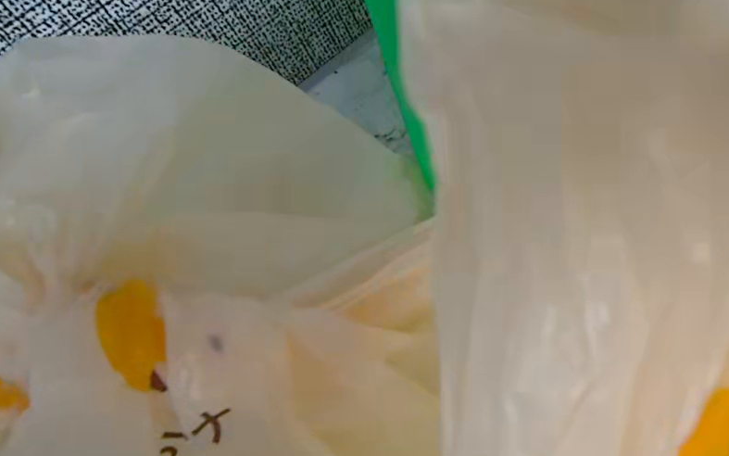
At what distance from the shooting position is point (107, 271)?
18.4 cm

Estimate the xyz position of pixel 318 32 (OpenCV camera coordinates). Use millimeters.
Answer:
(-28, -140, 507)

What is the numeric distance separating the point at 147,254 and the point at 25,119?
61 millimetres

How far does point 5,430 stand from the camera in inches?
7.32

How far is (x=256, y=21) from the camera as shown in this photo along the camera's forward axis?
0.48 m

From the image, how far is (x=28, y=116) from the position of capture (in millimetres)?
220

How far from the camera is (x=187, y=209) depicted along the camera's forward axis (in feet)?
0.69

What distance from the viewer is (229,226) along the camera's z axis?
0.21 meters

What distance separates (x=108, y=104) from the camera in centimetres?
21.6

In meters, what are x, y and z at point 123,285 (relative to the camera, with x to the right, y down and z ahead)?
(-0.058, 0.014, 0.180)

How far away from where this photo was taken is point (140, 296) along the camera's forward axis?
17.7cm

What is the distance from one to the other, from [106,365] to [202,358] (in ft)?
0.07

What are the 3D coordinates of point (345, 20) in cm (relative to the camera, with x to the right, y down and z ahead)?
(-0.8, -15.1, 51.1)

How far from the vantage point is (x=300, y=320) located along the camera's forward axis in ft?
0.59
